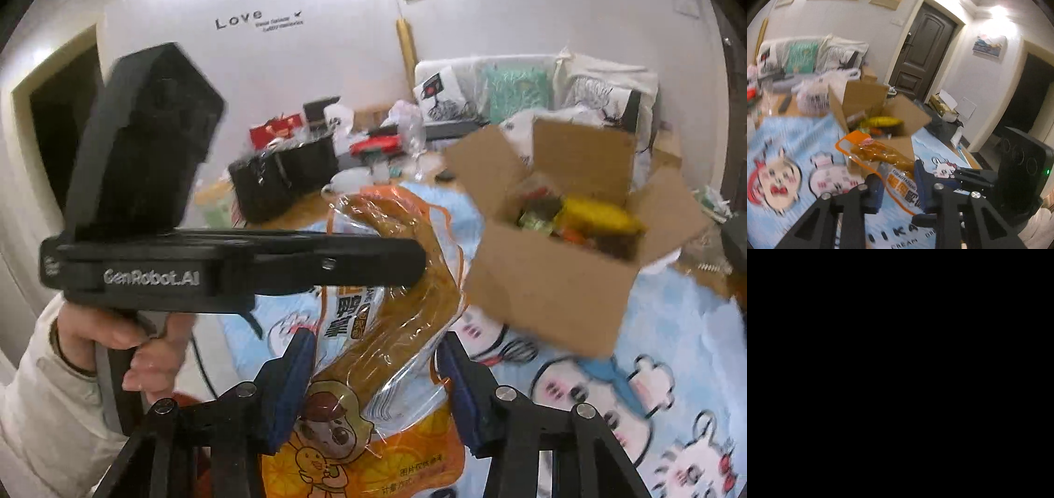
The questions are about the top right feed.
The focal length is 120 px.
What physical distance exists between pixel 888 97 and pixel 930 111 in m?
1.01

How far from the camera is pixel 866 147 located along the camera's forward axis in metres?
0.13

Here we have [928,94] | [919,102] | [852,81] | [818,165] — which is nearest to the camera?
[818,165]

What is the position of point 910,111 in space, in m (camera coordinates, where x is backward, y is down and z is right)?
(-0.341, -0.037, 0.027)

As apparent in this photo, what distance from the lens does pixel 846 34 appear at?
3.907 feet

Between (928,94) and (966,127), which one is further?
(928,94)

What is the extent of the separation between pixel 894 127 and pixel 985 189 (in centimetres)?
26.6

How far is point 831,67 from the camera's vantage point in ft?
3.91

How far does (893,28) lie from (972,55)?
1345mm

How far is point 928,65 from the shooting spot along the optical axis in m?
2.09

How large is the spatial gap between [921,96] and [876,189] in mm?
2497

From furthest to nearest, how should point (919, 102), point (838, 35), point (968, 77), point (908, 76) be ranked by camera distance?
point (908, 76), point (968, 77), point (838, 35), point (919, 102)

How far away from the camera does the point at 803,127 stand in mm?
318

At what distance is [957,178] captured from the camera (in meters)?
0.16

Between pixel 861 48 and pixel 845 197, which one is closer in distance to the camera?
pixel 845 197

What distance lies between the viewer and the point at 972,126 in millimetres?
1629

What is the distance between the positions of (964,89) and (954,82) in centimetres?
27.5

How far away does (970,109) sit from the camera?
168.4 centimetres

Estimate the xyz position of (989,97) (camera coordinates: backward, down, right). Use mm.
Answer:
(-1387, -400, 1260)

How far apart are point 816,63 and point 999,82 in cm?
241.6

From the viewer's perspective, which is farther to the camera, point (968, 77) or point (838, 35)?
point (968, 77)

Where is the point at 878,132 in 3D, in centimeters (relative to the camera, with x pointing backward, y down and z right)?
(-29.2, 1.9, -5.3)

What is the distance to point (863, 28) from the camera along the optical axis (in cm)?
123.3
